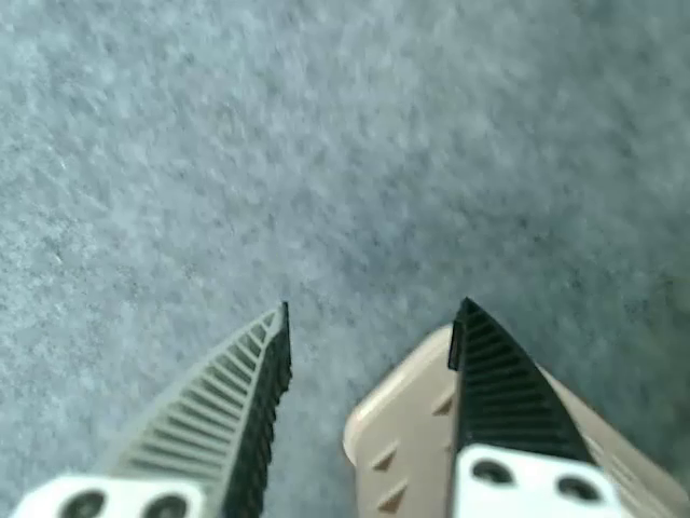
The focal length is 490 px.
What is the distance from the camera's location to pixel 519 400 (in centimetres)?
9.2

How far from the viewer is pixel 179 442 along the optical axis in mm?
85

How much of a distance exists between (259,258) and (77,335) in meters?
0.07

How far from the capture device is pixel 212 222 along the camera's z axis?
157 millimetres

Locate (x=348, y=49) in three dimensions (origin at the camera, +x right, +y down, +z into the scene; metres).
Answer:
(0.004, -0.058, 0.139)

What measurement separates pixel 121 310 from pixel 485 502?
0.445ft

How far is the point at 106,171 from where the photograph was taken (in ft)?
0.50

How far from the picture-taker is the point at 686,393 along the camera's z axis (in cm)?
17.8

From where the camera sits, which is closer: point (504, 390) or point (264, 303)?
point (504, 390)

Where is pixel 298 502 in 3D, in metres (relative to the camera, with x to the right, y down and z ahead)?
(-0.014, 0.098, 0.194)

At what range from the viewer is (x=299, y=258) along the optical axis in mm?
160

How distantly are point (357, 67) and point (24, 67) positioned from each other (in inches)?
3.79

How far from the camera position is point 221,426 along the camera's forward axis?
0.293ft

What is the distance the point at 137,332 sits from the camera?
0.556 ft

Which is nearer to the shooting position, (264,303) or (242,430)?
(242,430)

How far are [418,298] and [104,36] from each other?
0.405 ft

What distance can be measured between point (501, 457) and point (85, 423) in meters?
0.16

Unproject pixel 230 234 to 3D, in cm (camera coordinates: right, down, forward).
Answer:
(-3.4, -0.6, 15.8)

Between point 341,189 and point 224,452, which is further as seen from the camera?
point 341,189

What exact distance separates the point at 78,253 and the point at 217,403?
9.3 centimetres

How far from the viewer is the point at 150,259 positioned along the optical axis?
0.526ft
